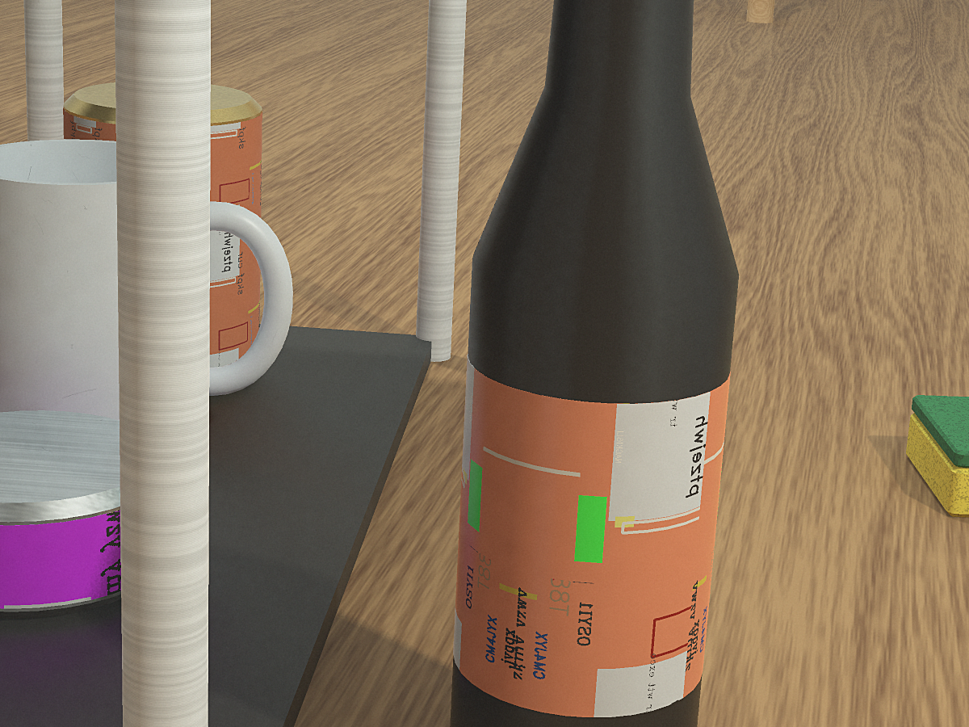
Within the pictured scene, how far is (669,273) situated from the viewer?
0.398m

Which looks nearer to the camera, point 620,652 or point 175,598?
point 175,598

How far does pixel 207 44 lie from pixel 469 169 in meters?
0.887

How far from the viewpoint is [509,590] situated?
42.2 cm

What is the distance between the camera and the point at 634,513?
411 millimetres

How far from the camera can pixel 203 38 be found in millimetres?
302

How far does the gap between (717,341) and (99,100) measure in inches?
13.91

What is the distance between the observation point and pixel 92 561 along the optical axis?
0.527 meters

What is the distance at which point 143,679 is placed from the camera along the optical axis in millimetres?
332

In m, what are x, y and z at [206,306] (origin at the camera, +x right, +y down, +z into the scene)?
(-0.047, -0.010, 0.317)

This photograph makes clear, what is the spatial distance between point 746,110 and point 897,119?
115mm

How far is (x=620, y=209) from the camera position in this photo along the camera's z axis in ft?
1.298

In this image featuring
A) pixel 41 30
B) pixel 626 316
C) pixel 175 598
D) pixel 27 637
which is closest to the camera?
pixel 175 598

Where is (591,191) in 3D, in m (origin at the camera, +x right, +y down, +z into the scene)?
(0.023, -0.036, 0.396)

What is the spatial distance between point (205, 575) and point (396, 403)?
1.277ft

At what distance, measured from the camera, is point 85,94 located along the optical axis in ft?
2.308

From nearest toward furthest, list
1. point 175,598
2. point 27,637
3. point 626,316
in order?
point 175,598 < point 626,316 < point 27,637

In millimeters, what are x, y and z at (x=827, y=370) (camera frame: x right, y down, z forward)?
(149, 3, 818)

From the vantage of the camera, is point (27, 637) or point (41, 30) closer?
point (27, 637)

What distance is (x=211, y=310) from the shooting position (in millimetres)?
704

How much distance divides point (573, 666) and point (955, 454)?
0.903ft

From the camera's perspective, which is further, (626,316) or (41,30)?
(41,30)

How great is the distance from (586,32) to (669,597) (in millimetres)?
127
